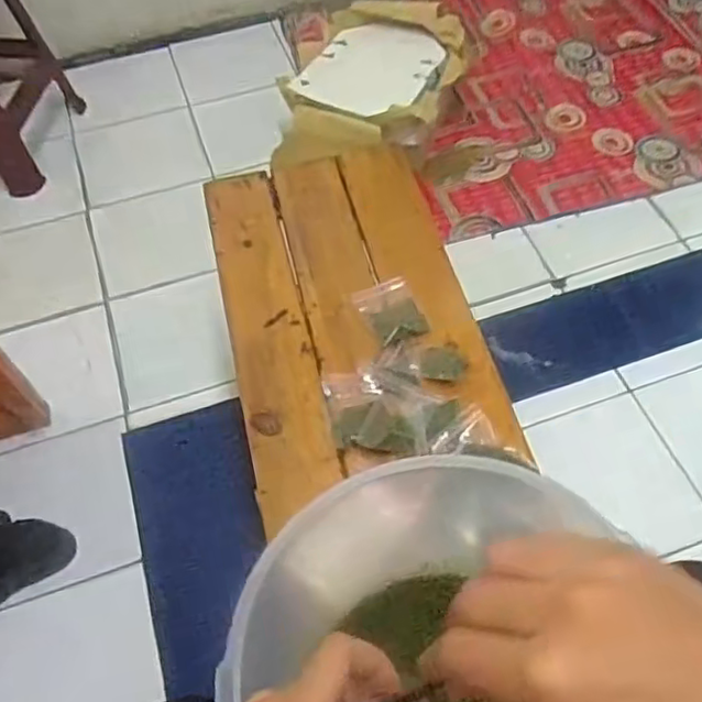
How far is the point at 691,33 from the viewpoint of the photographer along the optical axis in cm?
198.2

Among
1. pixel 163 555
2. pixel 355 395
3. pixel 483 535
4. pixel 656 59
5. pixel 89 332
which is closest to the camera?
pixel 483 535

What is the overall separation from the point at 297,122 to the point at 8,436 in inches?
35.36

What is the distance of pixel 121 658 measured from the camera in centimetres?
122.9

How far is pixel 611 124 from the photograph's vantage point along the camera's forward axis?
71.55 inches

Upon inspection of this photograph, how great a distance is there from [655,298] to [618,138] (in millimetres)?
502

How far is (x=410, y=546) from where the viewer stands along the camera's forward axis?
0.659 metres

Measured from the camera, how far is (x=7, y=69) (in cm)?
172.7

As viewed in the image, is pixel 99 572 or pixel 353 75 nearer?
pixel 99 572

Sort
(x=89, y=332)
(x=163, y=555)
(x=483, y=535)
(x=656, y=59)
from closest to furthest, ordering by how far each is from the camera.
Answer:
(x=483, y=535) → (x=163, y=555) → (x=89, y=332) → (x=656, y=59)

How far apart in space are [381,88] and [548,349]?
75.2 cm

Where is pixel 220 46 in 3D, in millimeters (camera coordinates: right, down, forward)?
(-372, -871, 2131)

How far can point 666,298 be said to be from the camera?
1507 millimetres

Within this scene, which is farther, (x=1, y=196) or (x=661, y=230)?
(x=1, y=196)

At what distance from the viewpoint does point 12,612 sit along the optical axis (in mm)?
1177

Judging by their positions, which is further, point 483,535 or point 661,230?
point 661,230

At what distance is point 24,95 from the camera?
5.819 feet

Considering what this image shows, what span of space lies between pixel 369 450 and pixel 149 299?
0.930 meters

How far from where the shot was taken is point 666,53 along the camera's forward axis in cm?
197.3

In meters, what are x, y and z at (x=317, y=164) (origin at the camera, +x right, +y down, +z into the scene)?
(-0.048, -0.273, 1.067)

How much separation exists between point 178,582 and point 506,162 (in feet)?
3.955

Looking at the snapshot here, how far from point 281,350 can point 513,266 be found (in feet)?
2.737

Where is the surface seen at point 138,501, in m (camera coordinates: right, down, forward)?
(-0.362, 0.257, 1.208)
